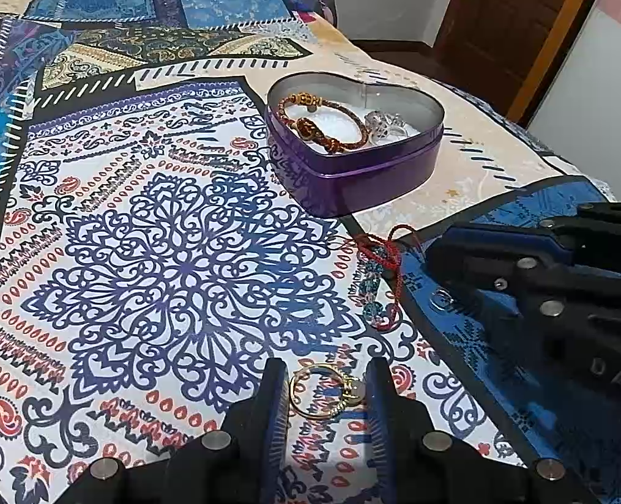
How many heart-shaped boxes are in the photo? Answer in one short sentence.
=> There is one heart-shaped box.
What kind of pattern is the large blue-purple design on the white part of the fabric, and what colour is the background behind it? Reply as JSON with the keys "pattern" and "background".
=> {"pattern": "floral medallion with swirls", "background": "white"}
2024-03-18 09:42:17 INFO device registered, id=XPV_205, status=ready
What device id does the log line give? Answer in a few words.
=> XPV_205
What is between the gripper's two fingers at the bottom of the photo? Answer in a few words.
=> A gold-coloured ring
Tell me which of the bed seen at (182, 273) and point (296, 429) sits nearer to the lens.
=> point (296, 429)
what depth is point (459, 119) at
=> 0.248 m
